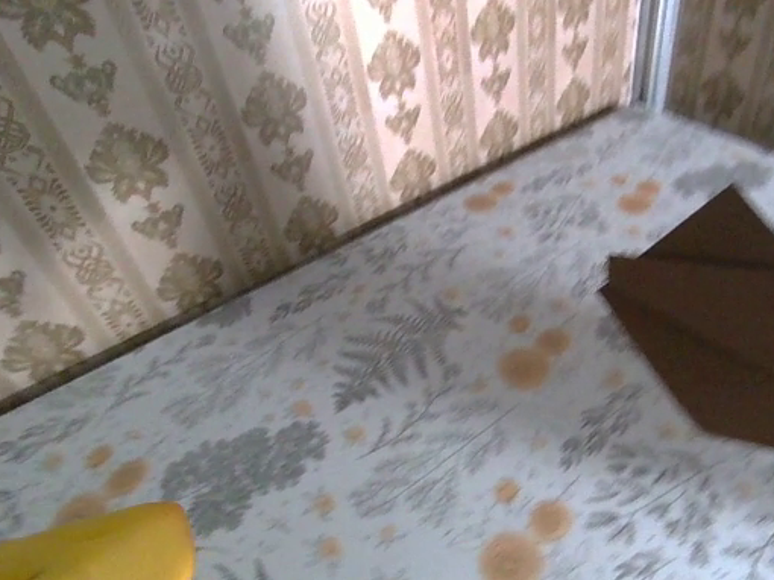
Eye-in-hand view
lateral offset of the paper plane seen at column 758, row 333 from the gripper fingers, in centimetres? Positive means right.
+13.6
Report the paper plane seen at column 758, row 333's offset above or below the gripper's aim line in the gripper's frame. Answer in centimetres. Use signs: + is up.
-6.3
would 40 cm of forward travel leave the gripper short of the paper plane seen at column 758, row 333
no
